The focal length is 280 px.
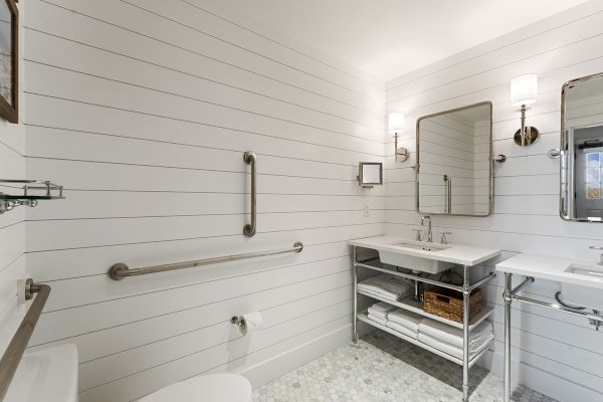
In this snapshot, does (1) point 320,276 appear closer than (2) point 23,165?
No

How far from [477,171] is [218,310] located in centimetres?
202

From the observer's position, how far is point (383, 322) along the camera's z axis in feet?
7.23

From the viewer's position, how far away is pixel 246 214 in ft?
5.80

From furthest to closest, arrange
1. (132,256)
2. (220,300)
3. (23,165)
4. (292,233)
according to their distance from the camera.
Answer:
(292,233), (220,300), (132,256), (23,165)

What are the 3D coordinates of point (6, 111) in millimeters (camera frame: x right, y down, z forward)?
(-847, -258, 815)

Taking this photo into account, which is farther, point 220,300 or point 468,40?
point 468,40

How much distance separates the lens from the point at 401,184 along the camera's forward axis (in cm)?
258

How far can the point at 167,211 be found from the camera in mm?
1478

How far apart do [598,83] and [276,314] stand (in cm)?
236

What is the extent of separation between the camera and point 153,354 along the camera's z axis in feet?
4.76

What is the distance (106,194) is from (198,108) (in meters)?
0.65

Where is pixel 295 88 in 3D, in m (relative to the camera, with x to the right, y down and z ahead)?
(-0.04, -0.80, 2.03)

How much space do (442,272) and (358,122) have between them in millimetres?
1400

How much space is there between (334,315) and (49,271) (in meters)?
1.84

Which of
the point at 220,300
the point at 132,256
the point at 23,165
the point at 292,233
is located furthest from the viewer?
the point at 292,233

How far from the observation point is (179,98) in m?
1.52

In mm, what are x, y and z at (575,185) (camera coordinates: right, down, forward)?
(1615, -92, 1674)

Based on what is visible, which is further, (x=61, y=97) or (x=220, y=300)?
(x=220, y=300)

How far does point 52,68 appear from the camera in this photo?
1.19 m

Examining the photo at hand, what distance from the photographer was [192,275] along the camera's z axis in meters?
1.57

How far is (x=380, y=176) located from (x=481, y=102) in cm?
89

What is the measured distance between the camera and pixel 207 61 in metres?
1.61
